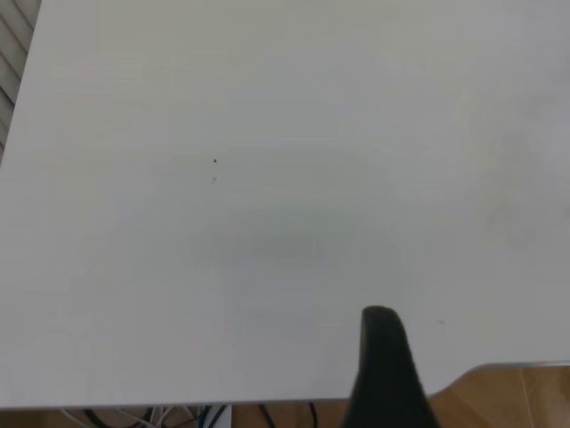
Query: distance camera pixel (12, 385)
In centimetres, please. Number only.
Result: 47.9
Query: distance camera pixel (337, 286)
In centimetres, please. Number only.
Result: 50.4
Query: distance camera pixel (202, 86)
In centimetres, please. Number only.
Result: 61.0
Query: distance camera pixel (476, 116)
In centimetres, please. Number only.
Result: 57.7
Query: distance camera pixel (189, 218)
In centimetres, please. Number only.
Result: 54.1
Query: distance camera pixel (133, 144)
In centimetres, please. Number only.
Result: 58.0
